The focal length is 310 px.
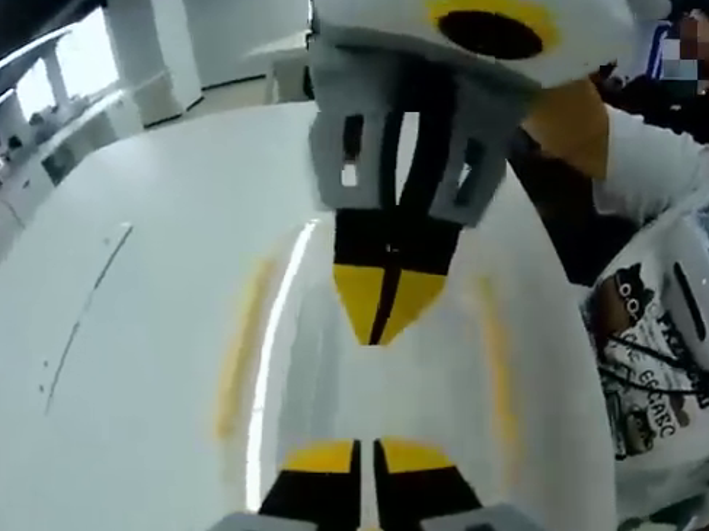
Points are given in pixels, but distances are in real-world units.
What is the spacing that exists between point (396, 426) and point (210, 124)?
65.0cm

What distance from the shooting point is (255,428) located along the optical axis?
193mm

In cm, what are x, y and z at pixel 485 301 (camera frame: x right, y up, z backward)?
(11.5, -3.0, -25.1)

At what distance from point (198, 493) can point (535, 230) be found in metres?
0.413

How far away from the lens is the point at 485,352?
0.222m

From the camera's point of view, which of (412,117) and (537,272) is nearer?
(537,272)

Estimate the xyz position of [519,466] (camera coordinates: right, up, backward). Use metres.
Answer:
(0.118, -0.140, -0.161)

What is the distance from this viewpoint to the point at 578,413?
178mm

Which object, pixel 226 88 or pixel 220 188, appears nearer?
pixel 220 188

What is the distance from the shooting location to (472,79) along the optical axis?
0.087 metres

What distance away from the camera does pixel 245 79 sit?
3.535 m

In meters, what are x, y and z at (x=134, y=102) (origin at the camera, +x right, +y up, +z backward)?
(-2.000, 1.559, -1.977)

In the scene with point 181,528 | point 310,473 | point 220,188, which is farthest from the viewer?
point 220,188

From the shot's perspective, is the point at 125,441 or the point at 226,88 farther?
the point at 226,88

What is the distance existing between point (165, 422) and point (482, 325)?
0.917ft

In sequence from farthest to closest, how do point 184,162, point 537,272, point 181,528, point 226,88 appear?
point 226,88, point 184,162, point 537,272, point 181,528

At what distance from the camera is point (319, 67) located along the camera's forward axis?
3.54 inches

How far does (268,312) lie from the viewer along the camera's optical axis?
257 millimetres

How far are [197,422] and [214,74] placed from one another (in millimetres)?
4733

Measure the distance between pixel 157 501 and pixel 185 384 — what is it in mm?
107

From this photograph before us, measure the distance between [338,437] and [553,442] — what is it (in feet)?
0.543

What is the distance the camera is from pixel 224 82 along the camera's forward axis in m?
3.556

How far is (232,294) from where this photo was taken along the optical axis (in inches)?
10.66
